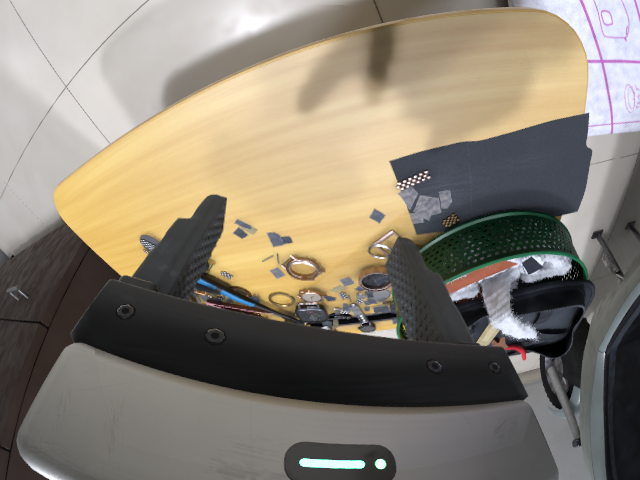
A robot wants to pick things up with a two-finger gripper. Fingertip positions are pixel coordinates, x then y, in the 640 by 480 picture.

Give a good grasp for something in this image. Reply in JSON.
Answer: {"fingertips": [[278, 278], [329, 252]]}

